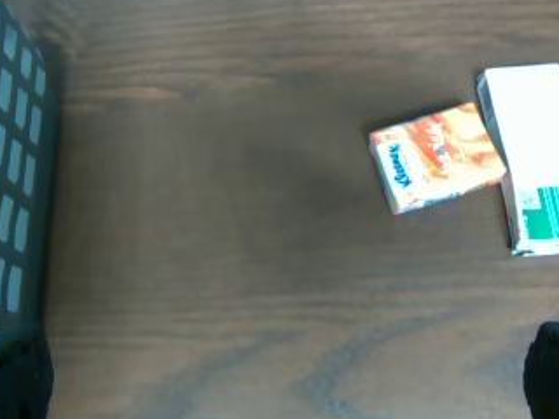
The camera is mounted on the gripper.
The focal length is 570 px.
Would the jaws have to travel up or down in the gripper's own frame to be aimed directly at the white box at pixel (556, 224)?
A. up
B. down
B
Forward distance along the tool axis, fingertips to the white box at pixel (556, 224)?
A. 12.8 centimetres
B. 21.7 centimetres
B
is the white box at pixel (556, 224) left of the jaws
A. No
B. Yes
A
